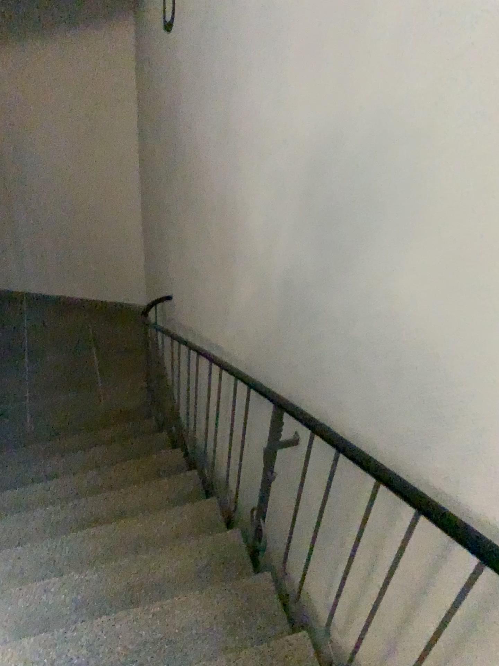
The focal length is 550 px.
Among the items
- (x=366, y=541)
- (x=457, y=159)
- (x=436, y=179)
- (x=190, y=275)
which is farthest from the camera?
(x=190, y=275)

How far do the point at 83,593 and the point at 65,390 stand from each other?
2.81m

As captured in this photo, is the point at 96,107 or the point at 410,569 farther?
the point at 96,107

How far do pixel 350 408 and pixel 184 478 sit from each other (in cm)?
187

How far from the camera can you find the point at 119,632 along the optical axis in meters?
1.95

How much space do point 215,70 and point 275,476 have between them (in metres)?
1.76

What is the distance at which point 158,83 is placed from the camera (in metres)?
3.70

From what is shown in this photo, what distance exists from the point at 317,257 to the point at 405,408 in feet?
1.88

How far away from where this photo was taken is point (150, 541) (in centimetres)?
253

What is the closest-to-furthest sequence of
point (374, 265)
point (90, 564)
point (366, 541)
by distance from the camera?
point (374, 265) < point (366, 541) < point (90, 564)

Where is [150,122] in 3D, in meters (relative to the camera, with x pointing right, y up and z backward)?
(-0.77, 1.60, -4.34)

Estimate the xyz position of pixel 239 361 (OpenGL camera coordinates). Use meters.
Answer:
(-0.04, -0.17, -2.65)

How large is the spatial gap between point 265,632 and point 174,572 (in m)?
0.50

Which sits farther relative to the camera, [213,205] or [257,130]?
[213,205]

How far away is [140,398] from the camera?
459 centimetres

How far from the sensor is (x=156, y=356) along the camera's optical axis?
4.04 meters

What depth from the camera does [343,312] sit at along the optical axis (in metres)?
1.56

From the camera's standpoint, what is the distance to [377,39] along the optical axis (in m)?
1.23

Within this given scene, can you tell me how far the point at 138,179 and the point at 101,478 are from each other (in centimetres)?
282

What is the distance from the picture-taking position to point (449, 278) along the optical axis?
110 centimetres

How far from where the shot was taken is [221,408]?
3.08 m

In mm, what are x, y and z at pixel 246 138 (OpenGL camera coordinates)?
(-6, 727, -2143)
